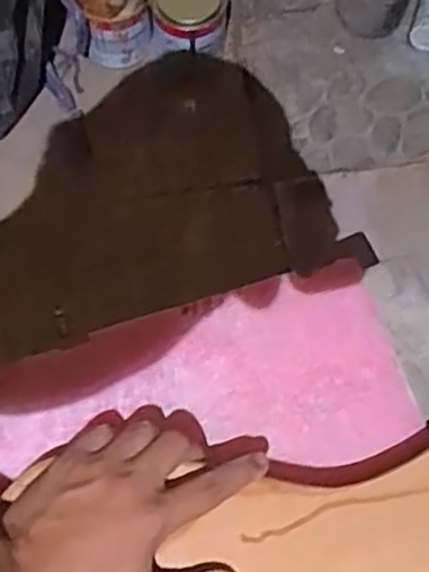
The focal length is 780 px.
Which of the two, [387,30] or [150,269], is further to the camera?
[387,30]

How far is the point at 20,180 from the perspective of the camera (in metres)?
1.067

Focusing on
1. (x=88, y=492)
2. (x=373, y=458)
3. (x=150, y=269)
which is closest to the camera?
(x=88, y=492)

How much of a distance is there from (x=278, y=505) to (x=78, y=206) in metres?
0.674

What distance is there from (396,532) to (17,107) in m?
0.803

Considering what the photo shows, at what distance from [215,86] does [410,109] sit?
0.933ft

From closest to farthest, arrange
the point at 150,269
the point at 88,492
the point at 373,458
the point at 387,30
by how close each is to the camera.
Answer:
the point at 88,492 → the point at 373,458 → the point at 150,269 → the point at 387,30

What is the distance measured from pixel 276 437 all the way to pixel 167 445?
9.6 cm

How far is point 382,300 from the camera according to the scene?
0.578 m

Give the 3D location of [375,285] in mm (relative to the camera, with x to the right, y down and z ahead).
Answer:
(121, 0, 581)

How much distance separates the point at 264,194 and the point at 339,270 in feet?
1.696

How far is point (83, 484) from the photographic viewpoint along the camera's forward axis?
1.488ft

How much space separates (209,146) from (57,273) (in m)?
0.277

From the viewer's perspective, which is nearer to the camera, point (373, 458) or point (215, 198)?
point (373, 458)

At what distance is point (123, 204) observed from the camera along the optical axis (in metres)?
1.064

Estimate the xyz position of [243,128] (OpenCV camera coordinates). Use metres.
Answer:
(0.042, -0.223, 1.105)

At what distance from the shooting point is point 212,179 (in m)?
1.089

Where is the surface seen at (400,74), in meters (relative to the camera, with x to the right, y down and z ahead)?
(0.273, -0.310, 1.144)

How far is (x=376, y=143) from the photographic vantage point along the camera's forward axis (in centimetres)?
111.8

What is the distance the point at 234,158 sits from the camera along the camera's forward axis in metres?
1.096

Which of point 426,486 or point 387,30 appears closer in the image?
point 426,486

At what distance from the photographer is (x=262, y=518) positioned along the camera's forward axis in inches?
18.72

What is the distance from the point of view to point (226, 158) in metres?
1.094
